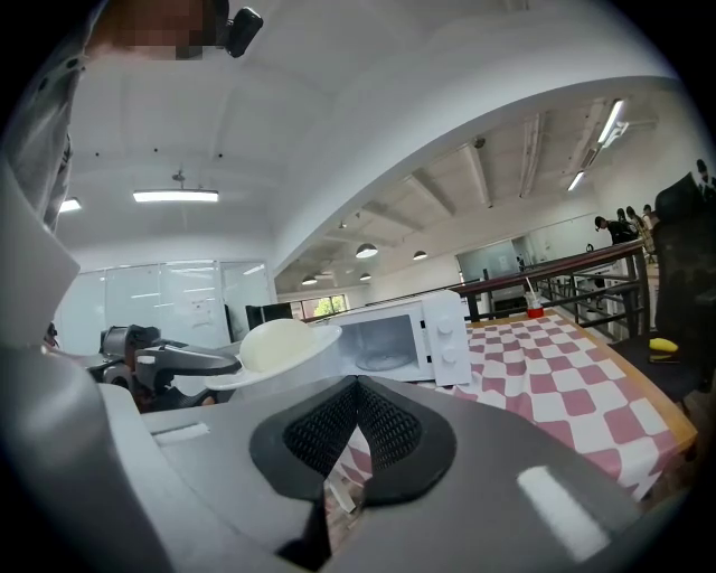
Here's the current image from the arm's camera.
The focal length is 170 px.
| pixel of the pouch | no pouch visible |
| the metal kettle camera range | can't see any metal kettle |
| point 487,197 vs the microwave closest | the microwave |
